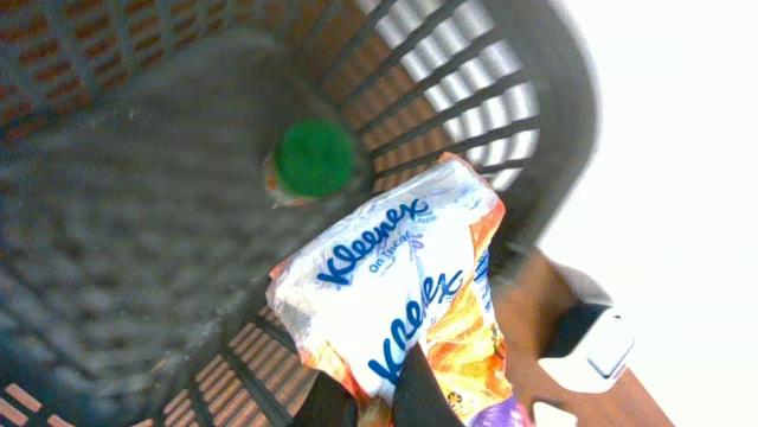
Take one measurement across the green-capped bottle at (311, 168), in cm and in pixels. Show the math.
Real span ≈ 6.4 cm
Edges: (297, 122), (320, 198)
Span in the image = √((320 - 297)² + (198 - 122)²) = 79 px
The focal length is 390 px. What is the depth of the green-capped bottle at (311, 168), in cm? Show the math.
Depth = focal length × real span / span in the image = 390 × 6.4 / 79 = 31.6 cm
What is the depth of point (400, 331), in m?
0.079
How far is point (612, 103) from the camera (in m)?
0.397
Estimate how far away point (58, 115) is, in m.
0.296
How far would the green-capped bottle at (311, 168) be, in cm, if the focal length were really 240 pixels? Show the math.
Depth = focal length × real span / span in the image = 240 × 6.4 / 79 = 19.4 cm
